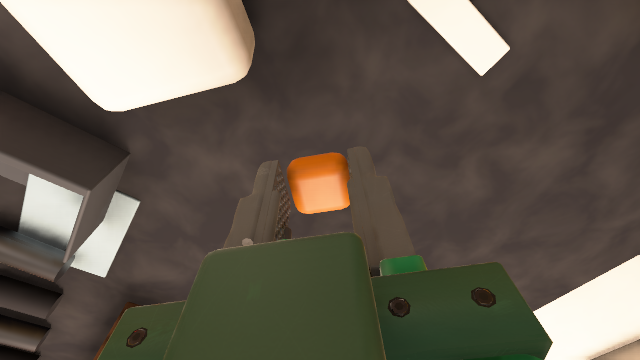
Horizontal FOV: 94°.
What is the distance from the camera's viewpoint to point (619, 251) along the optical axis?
295 mm

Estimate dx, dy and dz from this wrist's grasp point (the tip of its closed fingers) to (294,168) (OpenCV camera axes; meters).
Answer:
(-0.012, -0.004, 0.000)

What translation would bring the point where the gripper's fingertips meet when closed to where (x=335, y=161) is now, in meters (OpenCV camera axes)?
(0.010, -0.008, -0.002)

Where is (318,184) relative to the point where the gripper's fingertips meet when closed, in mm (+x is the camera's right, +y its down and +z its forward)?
(1, 4, 1)

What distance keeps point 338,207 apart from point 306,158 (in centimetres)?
3.4

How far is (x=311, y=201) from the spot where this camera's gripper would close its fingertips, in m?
0.016

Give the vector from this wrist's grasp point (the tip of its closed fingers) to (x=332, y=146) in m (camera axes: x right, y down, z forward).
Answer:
(0.011, -0.024, 0.068)

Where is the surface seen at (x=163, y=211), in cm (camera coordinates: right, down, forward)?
(-13.7, 2.8, 26.0)

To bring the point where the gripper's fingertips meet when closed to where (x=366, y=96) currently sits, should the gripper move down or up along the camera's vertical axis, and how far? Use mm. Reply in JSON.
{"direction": "up", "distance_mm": 56}

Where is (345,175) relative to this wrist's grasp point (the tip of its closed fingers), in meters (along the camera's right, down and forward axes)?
(0.015, 0.000, 0.001)

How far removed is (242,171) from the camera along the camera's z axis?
23.8 centimetres

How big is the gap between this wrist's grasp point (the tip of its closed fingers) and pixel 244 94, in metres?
0.088

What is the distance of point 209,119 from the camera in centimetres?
21.3

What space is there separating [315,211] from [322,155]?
0.108ft

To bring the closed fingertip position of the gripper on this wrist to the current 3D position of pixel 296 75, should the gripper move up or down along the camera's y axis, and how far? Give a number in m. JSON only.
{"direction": "up", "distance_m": 0.067}

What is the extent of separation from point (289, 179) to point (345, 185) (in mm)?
31

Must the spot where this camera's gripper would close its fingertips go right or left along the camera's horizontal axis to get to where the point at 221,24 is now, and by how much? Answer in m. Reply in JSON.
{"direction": "left", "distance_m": 0.042}

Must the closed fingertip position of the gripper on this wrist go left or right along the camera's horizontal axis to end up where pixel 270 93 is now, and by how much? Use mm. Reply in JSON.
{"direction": "left", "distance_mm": 32}

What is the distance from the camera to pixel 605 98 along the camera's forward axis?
0.208 meters

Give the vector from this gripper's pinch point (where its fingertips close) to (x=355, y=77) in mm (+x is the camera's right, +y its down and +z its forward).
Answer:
(25, -66, 39)
